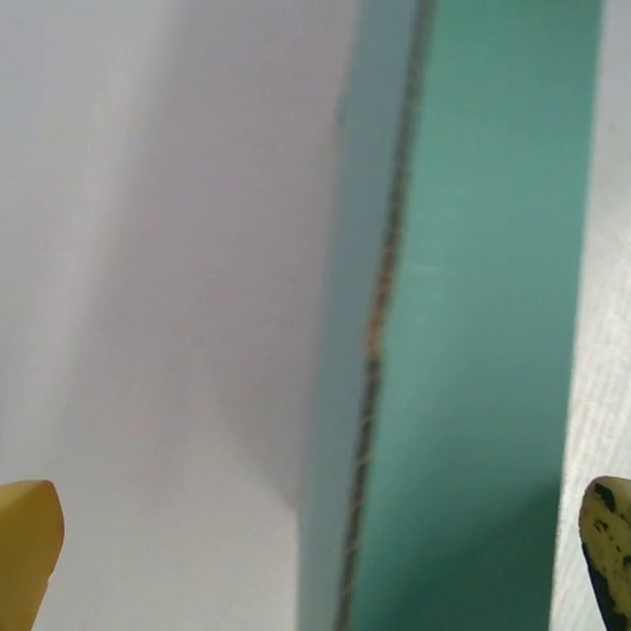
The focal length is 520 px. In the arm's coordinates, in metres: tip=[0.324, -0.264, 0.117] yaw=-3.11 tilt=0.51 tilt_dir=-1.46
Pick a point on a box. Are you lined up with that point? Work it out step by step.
Box: pixel (432, 486)
Where the gripper would land: (334, 421)
Error right in the picture ≈ 0.018 m
Error up in the picture ≈ 0.006 m (measured parallel to the ground, though from here the point appears below the landing spot)
Picture right, in the arm's axes = (cos(yaw), sin(yaw)) = (cos(-3.11), sin(-3.11)) = (-1.000, -0.032)
Picture up, in the arm's axes = (-sin(yaw), cos(yaw)) = (0.032, -1.000)
Move = error right × picture right + error up × picture up = 0.018 × (-1.000, -0.032) + 0.006 × (0.032, -1.000) = (-0.018, -0.007) m
Goal = tip + move = (0.324, -0.264) + (-0.018, -0.007) = (0.306, -0.271) m
Distance to move = √((-0.018)² + (-0.007)²) = 0.019 m
Lined up (within 0.02 m)? 0.019 < 0.02, so yes
